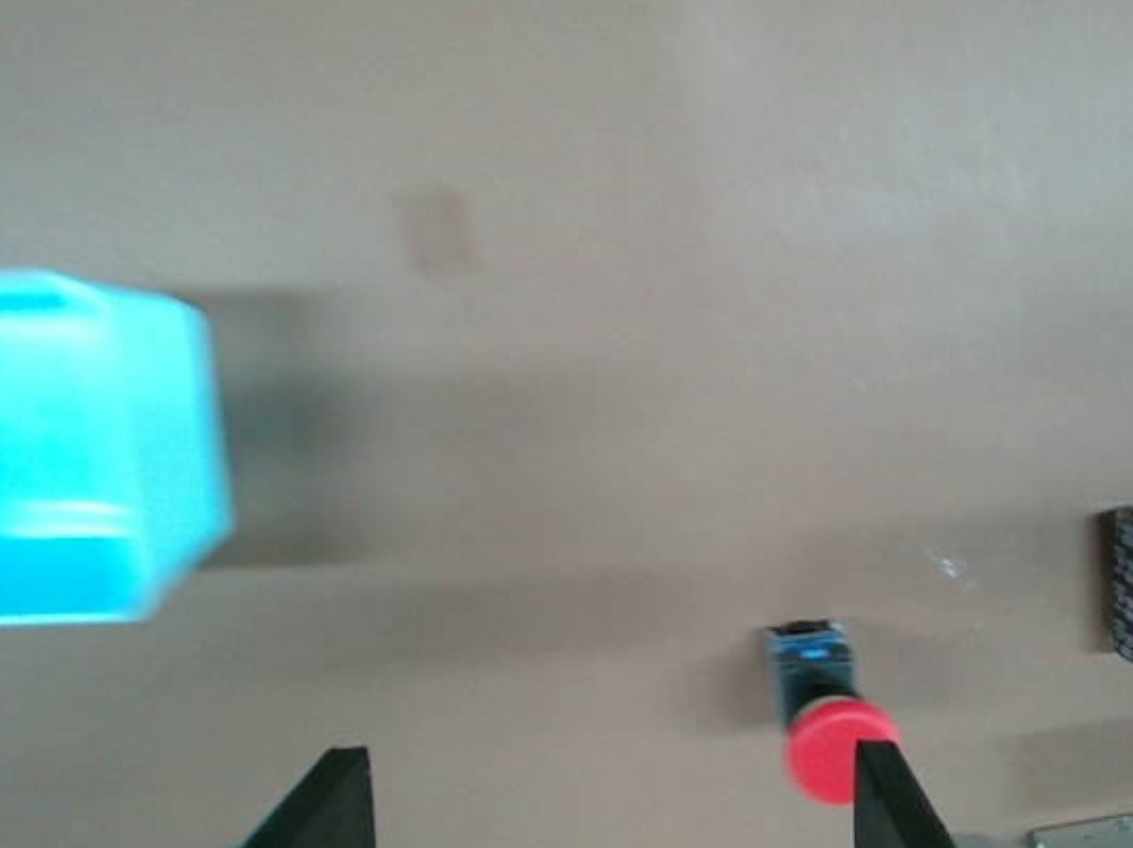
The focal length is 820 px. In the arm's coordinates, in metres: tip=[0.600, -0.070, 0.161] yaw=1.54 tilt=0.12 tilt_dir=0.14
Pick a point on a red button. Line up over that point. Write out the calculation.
Red button: pixel (823, 735)
Where the gripper would land: (634, 520)
Error right in the image ≈ 0.064 m
Error up in the image ≈ -0.054 m
Image right, in the arm's axes = (cos(yaw), sin(yaw)) = (cos(1.54), sin(1.54)) = (0.031, 1.000)
Image up, in the arm's axes = (-sin(yaw), cos(yaw)) = (-1.000, 0.031)
Move = error right * image right + error up * image up = 0.064 * (0.031, 1.000) + (-0.054) * (-1.000, 0.031) = (0.056, 0.062) m
Goal = tip + move = (0.600, -0.070) + (0.056, 0.062) = (0.656, -0.008) m
Length of the move = sqrt(0.056^2 + 0.062^2) = 0.084 m
Lined up to begin with (within 0.02 m)? 0.084 >= 0.02, so no
